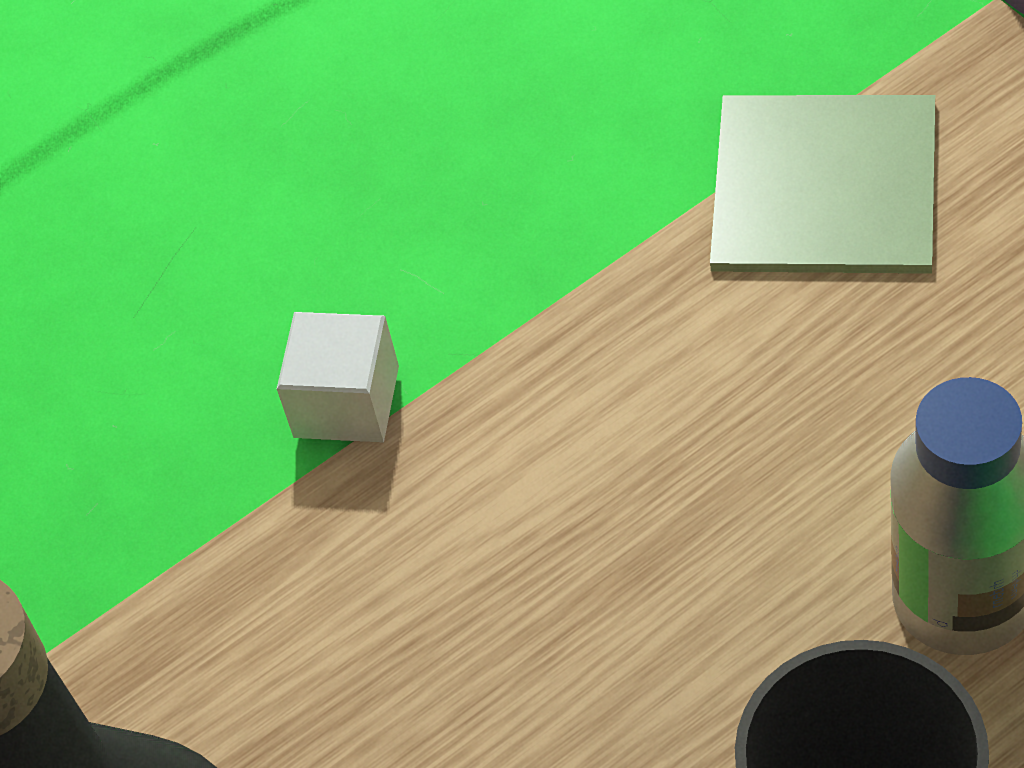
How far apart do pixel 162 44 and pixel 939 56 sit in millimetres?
294

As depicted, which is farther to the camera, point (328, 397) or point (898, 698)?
point (328, 397)

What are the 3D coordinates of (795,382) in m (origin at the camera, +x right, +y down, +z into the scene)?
(0.095, -0.001, 0.893)

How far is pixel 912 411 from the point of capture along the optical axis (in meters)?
0.881

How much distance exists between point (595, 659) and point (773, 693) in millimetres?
116

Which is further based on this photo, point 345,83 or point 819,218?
point 345,83

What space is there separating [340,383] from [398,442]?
3.5cm

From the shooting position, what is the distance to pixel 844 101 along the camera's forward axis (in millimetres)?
953

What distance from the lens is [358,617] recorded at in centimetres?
86.2

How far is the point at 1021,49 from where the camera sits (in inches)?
37.92

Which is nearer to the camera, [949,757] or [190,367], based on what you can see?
[949,757]

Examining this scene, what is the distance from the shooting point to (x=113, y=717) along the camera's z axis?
2.796 ft

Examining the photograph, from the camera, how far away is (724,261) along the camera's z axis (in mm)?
919

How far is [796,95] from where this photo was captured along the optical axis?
958mm

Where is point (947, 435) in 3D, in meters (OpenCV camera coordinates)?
(0.124, 0.015, 0.758)

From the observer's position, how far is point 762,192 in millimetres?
934

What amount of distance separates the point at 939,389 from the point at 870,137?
19.7 centimetres
